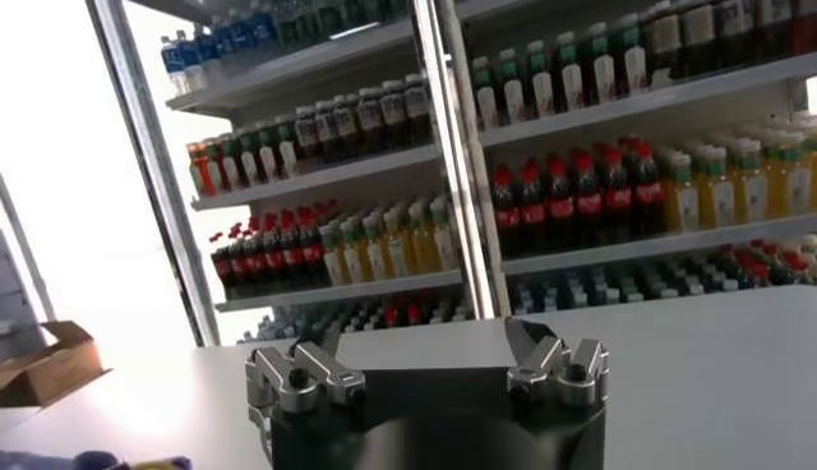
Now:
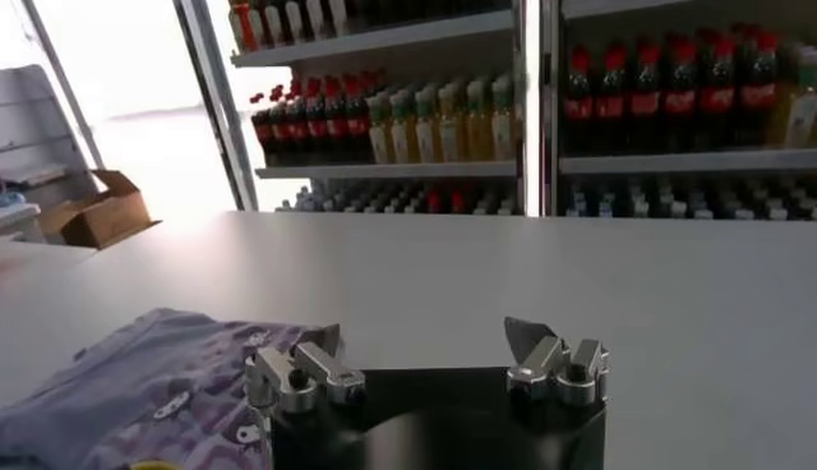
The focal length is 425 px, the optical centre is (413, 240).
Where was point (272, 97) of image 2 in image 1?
[231, 235]
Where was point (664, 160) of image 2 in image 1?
[589, 253]
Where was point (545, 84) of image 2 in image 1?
[475, 200]
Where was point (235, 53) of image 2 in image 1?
[195, 198]
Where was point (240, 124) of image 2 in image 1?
[200, 262]
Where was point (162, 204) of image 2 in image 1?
[115, 351]
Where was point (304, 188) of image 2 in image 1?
[266, 317]
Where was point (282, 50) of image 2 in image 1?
[239, 193]
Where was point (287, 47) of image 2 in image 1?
[244, 190]
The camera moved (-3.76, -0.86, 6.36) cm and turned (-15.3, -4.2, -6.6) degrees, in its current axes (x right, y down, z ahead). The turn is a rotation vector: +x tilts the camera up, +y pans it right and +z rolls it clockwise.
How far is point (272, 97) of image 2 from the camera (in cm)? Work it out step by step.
Match in image 1: (231, 235)
Lens distortion: small
Without the rotation = (231, 235) rotated by (15.3, 4.2, 6.6) degrees = (268, 100)
Shift in x = 268 − 272 = -4 px, too small to triangulate
Estimated depth ≈ 136.3 cm
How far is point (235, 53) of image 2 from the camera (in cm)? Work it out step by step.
Match in image 1: (195, 198)
Lens distortion: small
Without the rotation = (195, 198) rotated by (15.3, 4.2, 6.6) degrees = (232, 56)
Shift in x = 232 − 235 = -3 px, too small to triangulate
Estimated depth ≈ 134.9 cm
